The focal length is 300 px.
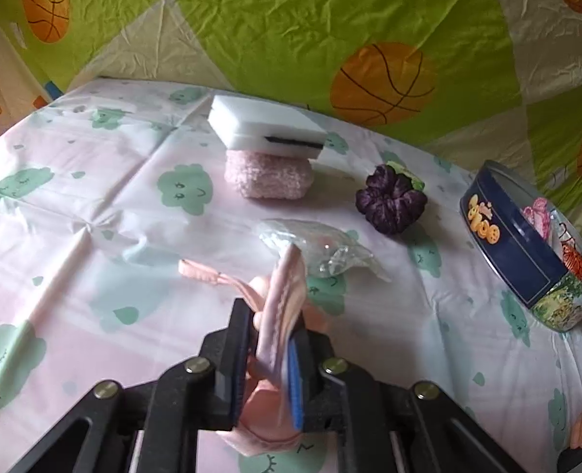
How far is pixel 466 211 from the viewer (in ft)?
1.082

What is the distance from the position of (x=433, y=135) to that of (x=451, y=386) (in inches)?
15.91

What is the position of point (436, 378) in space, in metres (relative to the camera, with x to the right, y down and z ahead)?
(0.097, 0.092, 0.162)

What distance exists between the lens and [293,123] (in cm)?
22.8

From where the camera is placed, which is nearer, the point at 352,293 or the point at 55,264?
the point at 55,264

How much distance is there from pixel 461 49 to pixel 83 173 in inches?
18.71

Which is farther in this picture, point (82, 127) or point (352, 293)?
point (82, 127)

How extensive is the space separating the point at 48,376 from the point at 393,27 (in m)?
0.466

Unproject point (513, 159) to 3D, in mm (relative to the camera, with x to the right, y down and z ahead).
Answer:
(437, -145, 447)

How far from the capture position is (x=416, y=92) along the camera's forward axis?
36.9cm

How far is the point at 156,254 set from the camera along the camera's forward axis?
0.556 ft

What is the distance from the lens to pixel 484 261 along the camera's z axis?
28.1cm

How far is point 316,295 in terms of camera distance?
185 millimetres

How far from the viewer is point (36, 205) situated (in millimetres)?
162

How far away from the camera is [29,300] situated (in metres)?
0.116

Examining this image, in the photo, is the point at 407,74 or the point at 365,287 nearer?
the point at 365,287

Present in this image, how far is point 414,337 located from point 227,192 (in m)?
0.178

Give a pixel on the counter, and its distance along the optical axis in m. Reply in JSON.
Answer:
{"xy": [31, 203], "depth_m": 0.161}
